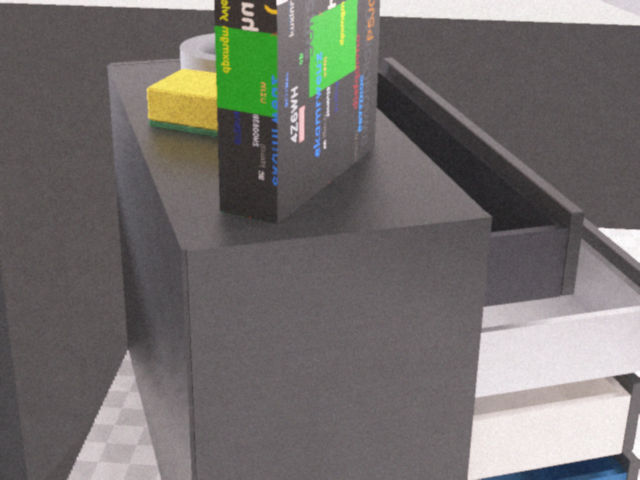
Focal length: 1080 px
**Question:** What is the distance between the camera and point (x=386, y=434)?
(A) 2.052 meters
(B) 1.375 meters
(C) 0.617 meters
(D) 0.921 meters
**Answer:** (D) 0.921 meters

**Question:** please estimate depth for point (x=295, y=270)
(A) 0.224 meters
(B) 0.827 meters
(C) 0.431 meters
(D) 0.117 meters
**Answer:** (B) 0.827 meters

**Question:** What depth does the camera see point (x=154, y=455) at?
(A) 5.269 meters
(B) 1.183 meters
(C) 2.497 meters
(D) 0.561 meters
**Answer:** (B) 1.183 meters

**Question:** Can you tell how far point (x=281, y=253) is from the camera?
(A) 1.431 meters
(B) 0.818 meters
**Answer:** (B) 0.818 meters

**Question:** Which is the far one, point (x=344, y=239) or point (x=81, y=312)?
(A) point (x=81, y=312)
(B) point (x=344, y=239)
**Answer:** (A) point (x=81, y=312)

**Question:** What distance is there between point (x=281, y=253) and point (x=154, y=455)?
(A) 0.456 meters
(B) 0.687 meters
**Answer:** (A) 0.456 meters

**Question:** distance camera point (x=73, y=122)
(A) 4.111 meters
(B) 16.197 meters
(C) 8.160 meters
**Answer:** (A) 4.111 meters

